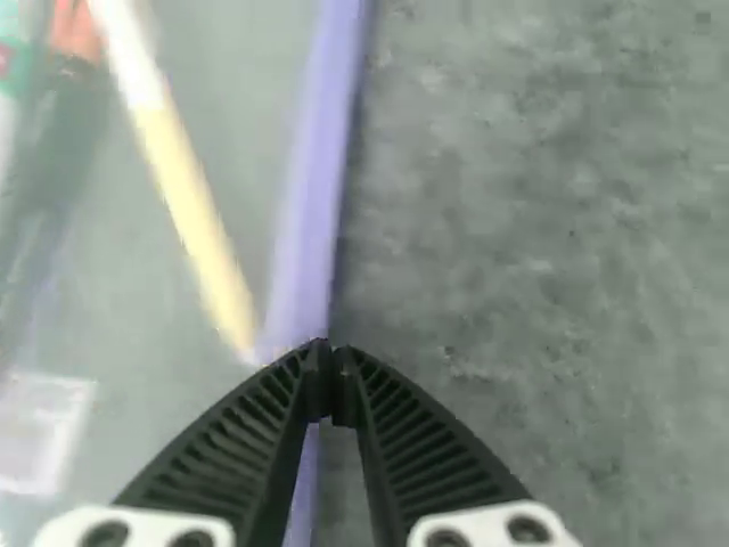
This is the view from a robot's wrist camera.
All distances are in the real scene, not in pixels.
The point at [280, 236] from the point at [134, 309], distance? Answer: Roughly 45 mm.
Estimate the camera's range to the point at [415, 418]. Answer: Roughly 101 mm.
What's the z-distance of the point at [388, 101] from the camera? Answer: Roughly 149 mm.
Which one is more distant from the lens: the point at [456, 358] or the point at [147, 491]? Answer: The point at [456, 358].
